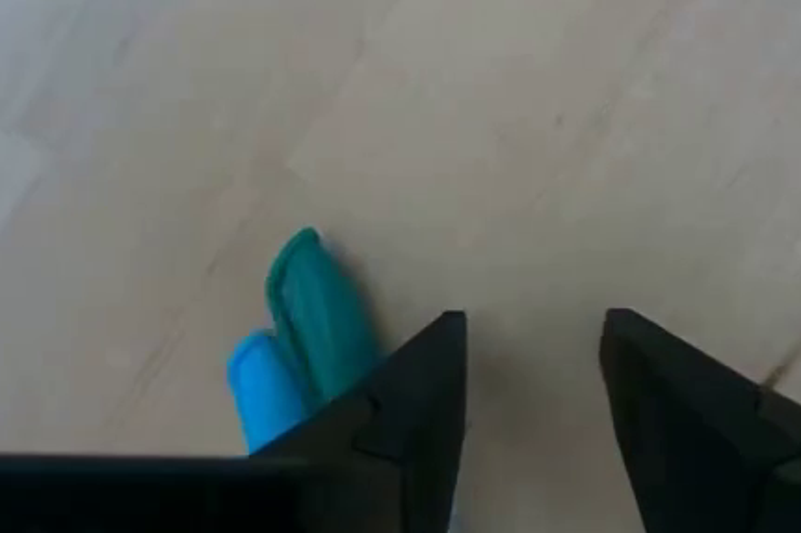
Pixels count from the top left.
Which way, and how far, should the hand shift sideways to be centered on the marker at (x=305, y=327)? Answer in centimeters. Round it. left: 4
